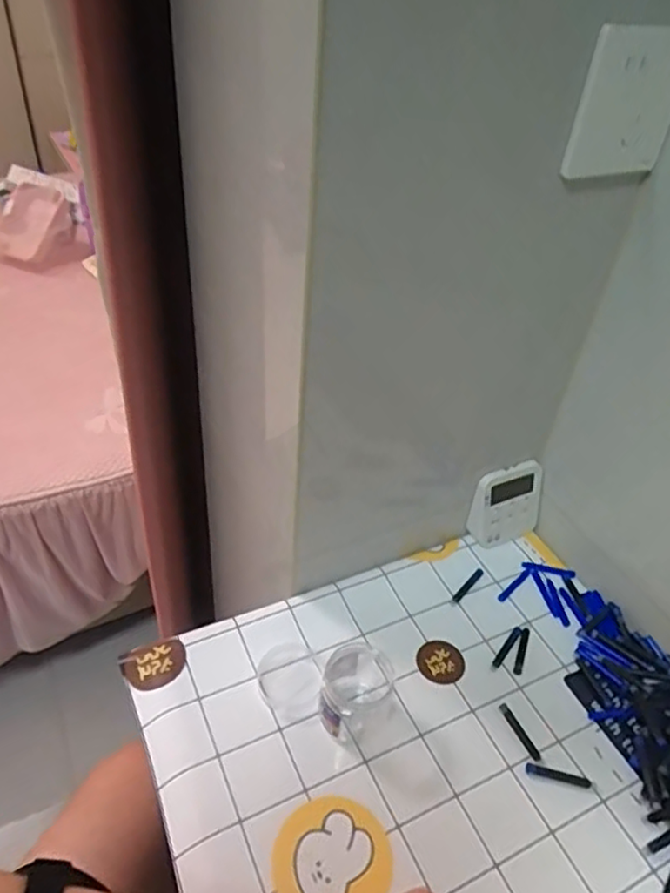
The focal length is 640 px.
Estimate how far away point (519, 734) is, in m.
0.49
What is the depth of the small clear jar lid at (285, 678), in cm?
51.6
